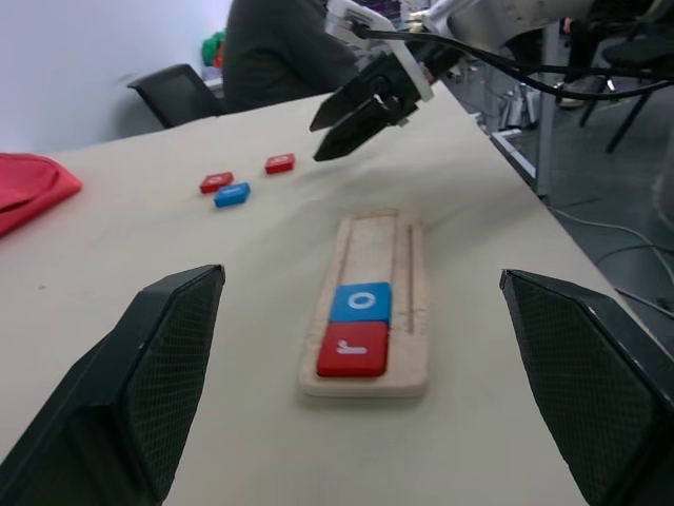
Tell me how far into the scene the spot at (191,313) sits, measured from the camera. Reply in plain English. The depth is 8.0 cm.
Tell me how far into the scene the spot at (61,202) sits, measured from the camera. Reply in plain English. The depth is 51.4 cm.
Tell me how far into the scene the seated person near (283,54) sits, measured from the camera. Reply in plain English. The depth is 97.0 cm.
